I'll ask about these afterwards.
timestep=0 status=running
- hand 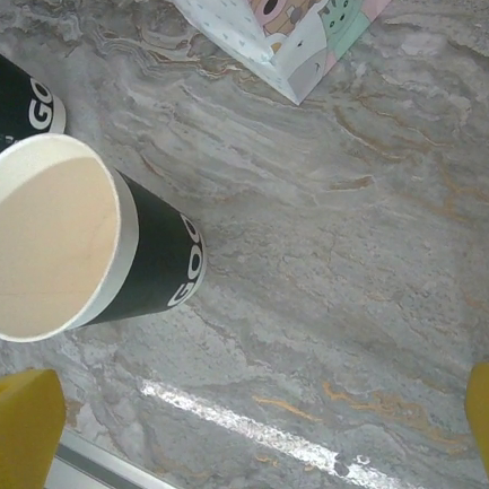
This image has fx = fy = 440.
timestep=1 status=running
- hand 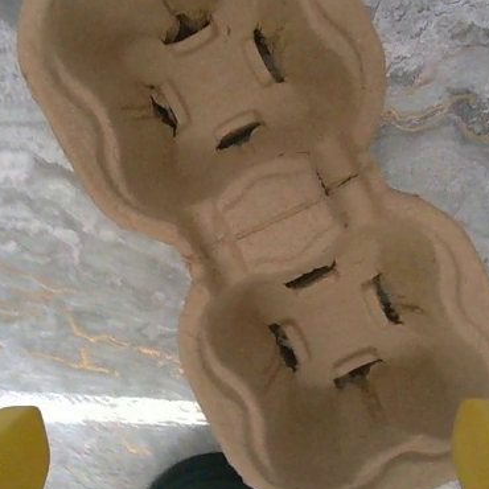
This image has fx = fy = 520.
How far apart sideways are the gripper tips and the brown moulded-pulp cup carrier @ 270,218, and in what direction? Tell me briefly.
0.007m right, roughly.
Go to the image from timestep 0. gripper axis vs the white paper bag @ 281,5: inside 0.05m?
Nope.
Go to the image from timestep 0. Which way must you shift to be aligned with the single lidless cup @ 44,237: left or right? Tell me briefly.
Left, judging by the image.
